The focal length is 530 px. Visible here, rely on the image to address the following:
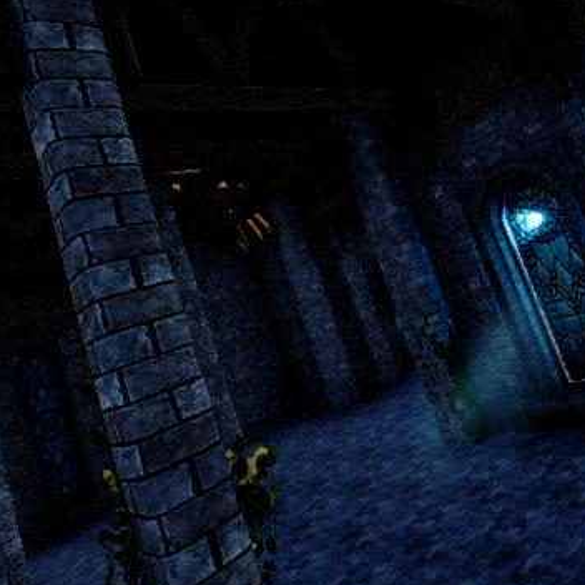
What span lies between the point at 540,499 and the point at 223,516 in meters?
5.86

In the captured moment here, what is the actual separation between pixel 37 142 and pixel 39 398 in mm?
16110

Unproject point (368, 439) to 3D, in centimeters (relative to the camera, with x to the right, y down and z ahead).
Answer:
(203, 366, 1425)

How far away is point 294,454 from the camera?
1586 centimetres

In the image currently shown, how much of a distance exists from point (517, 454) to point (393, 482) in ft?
7.97

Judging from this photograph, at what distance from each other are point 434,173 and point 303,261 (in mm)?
9683

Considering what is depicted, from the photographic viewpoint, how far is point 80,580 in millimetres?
12607

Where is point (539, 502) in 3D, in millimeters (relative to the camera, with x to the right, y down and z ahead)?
(3396, 2823, 7392)

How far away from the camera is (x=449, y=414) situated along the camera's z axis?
1093 cm

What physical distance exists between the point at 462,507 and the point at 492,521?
80 centimetres

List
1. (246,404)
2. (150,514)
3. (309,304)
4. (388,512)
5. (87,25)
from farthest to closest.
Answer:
(246,404), (309,304), (388,512), (87,25), (150,514)

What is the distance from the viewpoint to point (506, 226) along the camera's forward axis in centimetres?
961

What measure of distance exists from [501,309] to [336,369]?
9.92 metres

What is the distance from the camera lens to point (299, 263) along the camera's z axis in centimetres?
1939

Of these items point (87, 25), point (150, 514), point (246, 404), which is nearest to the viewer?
point (150, 514)

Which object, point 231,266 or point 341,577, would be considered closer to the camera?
point 341,577

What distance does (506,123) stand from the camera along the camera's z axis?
28.5ft

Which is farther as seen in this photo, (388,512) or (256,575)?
(388,512)

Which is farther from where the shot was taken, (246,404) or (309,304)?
(246,404)

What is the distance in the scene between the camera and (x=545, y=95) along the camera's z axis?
26.2ft

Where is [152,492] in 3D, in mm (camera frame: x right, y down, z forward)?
(-706, 1018, 3153)

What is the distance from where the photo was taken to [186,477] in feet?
10.6

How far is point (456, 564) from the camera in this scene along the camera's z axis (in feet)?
22.6
